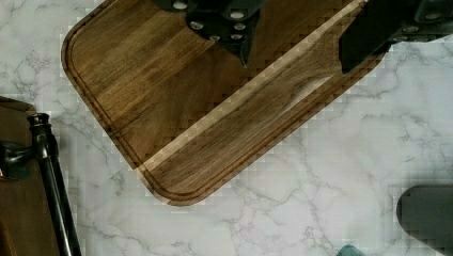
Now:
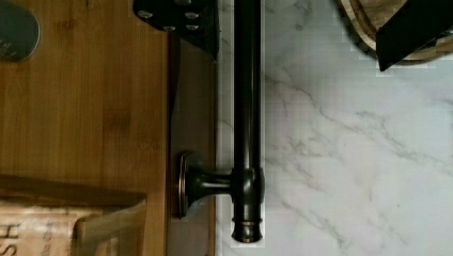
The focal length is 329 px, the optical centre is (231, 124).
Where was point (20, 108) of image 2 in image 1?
out of view
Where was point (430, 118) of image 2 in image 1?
[217, 235]
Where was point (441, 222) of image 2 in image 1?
out of view
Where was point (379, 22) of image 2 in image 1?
[165, 183]
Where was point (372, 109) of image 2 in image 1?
[180, 239]
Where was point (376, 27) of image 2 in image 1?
[164, 186]
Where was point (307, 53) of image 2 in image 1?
[129, 210]
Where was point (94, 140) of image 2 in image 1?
out of view
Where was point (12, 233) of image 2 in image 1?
out of view
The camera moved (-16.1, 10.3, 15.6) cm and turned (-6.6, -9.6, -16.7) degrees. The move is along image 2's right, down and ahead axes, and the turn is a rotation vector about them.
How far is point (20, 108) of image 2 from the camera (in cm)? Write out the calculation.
Same point in image 1: out of view, so can't triangulate
Estimated depth: about 25.5 cm
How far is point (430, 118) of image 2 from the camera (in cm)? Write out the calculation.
Same point in image 1: (217, 235)
Lens distortion: small
Without the rotation = (217, 235) rotated by (6.6, 9.6, 16.7) degrees = (246, 194)
Disparity in x = 246 - 430 = -184 px
Pixels from centre = 246 - 231 = 15 px
Depth = (focal length * move right - pixels from centre * move ahead) / disparity = (329 * (-16.1) - 15 * 15.6) / (-184) = (-5296.9 - 234) / (-184) = -5530.9 / (-184) = 30.1 cm
